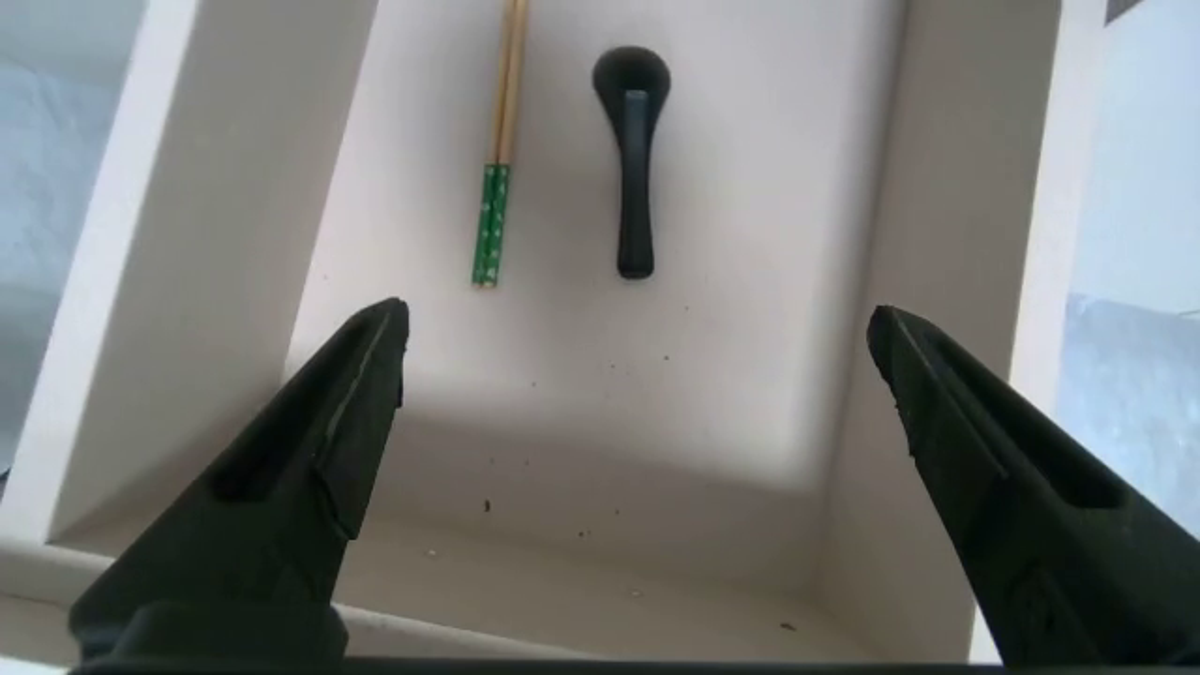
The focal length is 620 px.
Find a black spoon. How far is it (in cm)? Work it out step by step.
Location: (630, 75)
Endpoints: (631, 47), (631, 278)
Size in the image = 278 - 47 = 231 px
Physical size ≈ 13.8 cm
Distance = focal length × physical size / size in the image = 620 × 13.8 / 231 = 37.0 cm
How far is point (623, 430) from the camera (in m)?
0.354
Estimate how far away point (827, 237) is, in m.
0.377
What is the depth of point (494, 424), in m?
0.350
